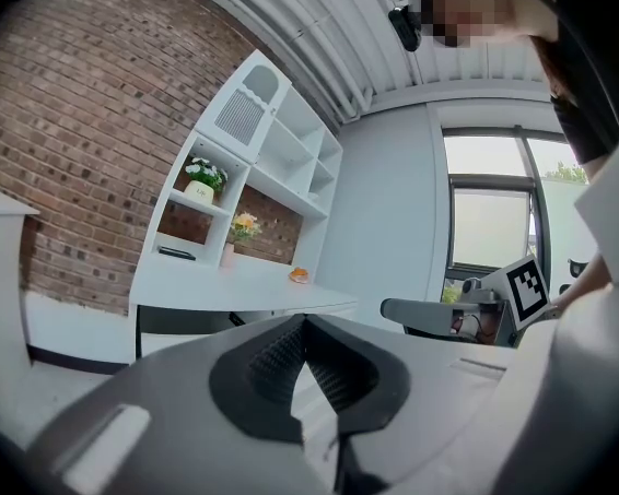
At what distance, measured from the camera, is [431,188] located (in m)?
1.122

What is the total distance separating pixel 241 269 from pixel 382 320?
1034 mm

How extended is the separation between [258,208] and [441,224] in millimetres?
1348

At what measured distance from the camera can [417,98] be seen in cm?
120.3

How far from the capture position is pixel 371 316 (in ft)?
3.854

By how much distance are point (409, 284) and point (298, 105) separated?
1.495 metres

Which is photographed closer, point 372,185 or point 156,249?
point 156,249

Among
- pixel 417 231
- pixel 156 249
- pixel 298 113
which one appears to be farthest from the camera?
pixel 417 231

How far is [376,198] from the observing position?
1.367m

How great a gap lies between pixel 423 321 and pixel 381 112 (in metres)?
2.345

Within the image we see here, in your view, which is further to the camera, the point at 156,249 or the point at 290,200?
the point at 290,200

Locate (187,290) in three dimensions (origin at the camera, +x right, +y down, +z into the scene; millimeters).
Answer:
(-292, 108, 341)

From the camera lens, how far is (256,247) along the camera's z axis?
115.6cm

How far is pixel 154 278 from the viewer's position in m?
0.310

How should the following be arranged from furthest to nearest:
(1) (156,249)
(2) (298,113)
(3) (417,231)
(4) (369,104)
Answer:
1. (4) (369,104)
2. (3) (417,231)
3. (2) (298,113)
4. (1) (156,249)

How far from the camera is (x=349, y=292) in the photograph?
1.314 meters

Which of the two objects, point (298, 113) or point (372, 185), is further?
point (372, 185)

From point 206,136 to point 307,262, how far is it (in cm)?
101.2

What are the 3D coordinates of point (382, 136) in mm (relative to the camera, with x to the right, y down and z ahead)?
(794, -1189, 1477)

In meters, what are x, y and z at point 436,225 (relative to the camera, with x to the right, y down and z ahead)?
(0.950, -0.149, 1.056)

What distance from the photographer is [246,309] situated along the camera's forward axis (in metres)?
0.372

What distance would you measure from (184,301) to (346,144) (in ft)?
6.768

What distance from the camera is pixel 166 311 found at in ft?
0.764
